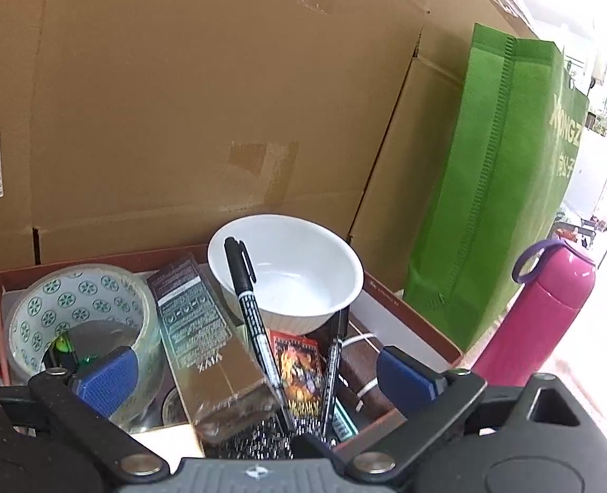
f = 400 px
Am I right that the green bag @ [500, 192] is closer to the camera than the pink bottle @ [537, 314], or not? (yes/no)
No
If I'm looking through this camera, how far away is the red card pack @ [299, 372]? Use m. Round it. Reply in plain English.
The red card pack @ [299, 372] lies at roughly 0.25m from the camera.
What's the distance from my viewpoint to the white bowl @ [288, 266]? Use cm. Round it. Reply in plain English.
Along the camera's viewing axis, the white bowl @ [288, 266] is 32cm out.
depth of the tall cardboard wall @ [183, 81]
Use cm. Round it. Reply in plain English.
The range from the camera to the tall cardboard wall @ [183, 81] is 21cm.
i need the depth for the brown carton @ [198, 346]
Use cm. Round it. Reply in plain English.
The brown carton @ [198, 346] is at a depth of 18cm.
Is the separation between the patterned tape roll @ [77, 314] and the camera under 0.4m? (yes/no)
Yes
